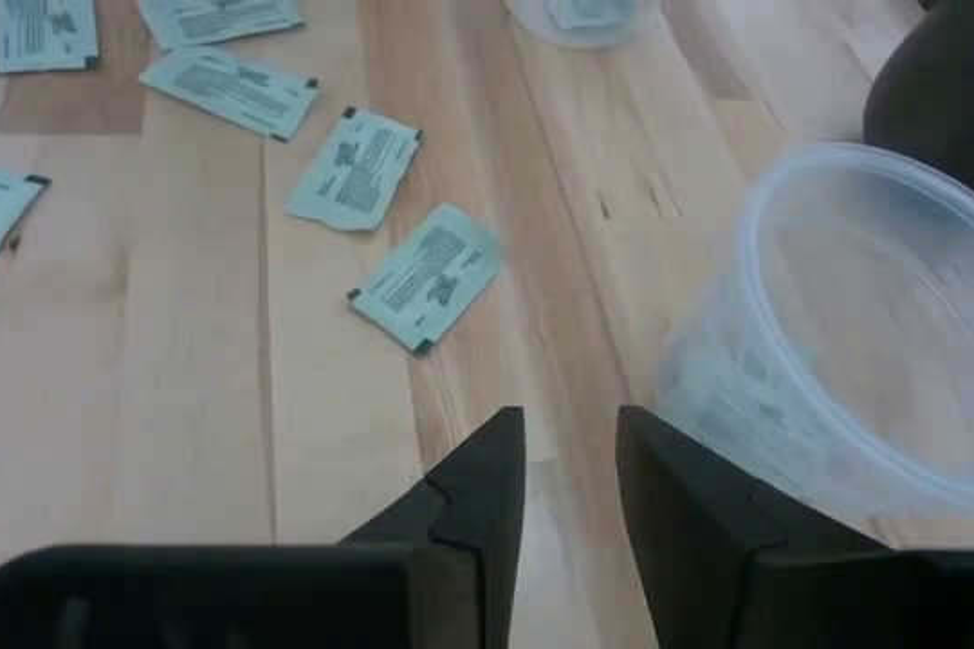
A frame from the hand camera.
The longest measurement of the green-and-white Stevia sachet at pixel column 244, row 91 is around 2.5 inches.
The estimated depth of the green-and-white Stevia sachet at pixel column 244, row 91 from the camera is 9.5 inches.
